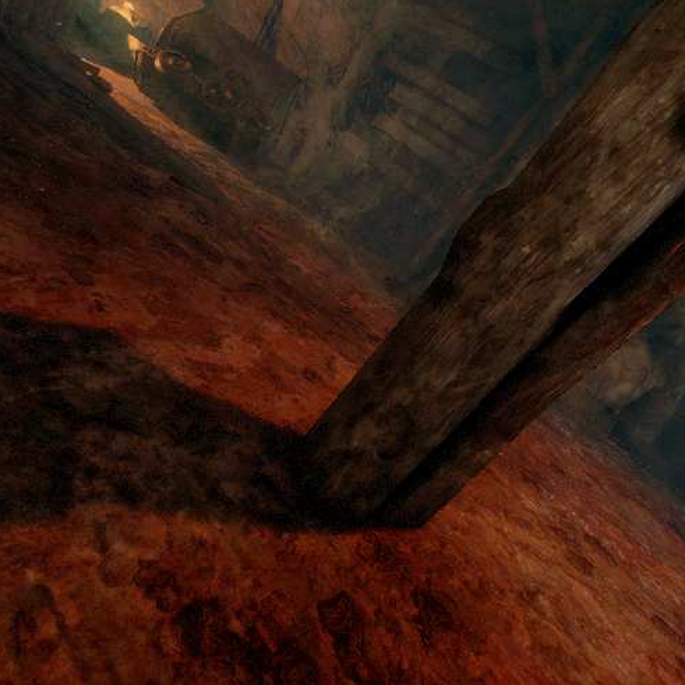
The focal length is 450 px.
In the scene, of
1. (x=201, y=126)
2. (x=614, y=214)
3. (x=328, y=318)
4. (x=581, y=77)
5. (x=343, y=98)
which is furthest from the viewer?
(x=343, y=98)

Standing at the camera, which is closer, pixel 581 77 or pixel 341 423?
pixel 341 423

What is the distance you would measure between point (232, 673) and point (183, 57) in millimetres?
6098

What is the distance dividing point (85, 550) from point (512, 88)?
9.50 meters

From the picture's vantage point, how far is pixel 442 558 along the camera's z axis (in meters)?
1.50

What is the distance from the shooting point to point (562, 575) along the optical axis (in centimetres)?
189

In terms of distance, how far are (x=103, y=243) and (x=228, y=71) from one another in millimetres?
4493

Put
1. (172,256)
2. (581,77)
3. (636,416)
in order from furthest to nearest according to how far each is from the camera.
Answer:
1. (636,416)
2. (581,77)
3. (172,256)

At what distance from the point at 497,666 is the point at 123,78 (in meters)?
7.11

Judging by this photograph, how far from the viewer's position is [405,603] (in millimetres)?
1240

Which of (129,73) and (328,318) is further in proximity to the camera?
(129,73)

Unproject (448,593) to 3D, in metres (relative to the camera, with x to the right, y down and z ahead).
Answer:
(0.33, 0.79, 1.37)

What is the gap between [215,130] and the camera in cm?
550

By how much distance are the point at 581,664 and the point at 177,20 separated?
6801 mm

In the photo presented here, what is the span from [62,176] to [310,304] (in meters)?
1.48

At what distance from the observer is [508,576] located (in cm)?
163

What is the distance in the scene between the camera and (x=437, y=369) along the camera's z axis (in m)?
1.19

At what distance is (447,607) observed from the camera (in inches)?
51.4

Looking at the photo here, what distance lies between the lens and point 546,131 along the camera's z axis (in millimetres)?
6103

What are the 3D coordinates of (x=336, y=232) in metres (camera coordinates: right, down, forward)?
(-0.08, -1.31, 5.44)

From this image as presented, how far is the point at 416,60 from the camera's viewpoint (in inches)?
331

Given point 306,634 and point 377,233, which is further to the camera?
point 377,233

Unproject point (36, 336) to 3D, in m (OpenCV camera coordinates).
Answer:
(-0.86, -0.01, 1.24)
